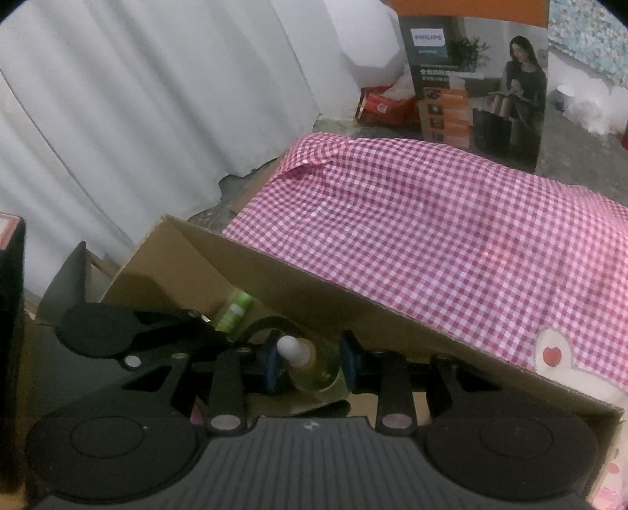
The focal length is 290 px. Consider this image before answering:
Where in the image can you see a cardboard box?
(298, 283)

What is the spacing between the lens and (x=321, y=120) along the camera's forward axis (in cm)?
131.9

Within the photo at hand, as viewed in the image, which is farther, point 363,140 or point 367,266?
point 363,140

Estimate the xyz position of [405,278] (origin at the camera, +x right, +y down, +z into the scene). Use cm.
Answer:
(7.9, 0.9, 23.6)

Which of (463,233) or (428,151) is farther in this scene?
(428,151)

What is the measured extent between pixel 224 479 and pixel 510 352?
21.4 centimetres

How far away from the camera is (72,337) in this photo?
0.101 m

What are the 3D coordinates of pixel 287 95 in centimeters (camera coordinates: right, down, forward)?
(-10.2, -71.9, 107.1)

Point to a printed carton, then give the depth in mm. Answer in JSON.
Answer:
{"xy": [479, 79], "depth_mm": 618}

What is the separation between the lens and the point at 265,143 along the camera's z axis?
46.84 inches

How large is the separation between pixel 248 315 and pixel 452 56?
872 millimetres

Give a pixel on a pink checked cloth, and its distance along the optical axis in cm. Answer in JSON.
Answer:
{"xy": [432, 235], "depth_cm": 24.5}

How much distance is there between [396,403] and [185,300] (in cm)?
23.1

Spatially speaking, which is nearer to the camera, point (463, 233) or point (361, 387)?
point (361, 387)

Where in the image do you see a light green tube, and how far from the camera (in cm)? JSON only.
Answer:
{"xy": [236, 310], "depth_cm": 25.8}

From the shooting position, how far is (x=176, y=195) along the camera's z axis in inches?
42.79

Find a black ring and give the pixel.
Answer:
[271, 326]

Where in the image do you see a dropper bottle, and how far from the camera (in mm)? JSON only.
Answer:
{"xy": [310, 363], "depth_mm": 124}

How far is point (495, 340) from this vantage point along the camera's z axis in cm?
18.3

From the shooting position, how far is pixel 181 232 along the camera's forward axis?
0.223 m

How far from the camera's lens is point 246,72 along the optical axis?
3.061 feet

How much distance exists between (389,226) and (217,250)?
159mm

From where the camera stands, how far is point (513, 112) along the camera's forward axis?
2.068 feet
